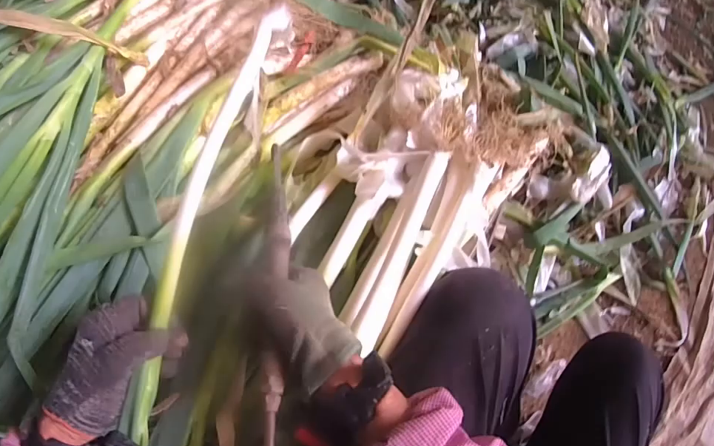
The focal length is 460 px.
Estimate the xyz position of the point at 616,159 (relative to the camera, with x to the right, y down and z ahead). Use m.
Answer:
(0.571, -0.131, 0.861)

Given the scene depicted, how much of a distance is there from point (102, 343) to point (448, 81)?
1.614 ft

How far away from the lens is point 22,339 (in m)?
0.344

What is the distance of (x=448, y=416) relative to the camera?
30.7 centimetres

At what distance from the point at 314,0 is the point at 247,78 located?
26.8 centimetres

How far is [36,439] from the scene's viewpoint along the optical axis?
0.877 feet

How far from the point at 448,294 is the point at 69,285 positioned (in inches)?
15.07

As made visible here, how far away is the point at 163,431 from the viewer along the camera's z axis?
41.3 centimetres

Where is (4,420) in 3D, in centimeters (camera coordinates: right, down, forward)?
(-34.9, 21.2, 33.0)

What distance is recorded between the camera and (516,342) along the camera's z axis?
1.366 ft

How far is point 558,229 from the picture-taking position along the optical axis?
0.811 m

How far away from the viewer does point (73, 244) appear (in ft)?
1.332

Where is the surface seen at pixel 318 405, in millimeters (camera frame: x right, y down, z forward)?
(-26, 143, 336)

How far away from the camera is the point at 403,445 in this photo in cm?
29.3

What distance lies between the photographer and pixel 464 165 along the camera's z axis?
1.641 feet

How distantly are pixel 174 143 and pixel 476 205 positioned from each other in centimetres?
33.4
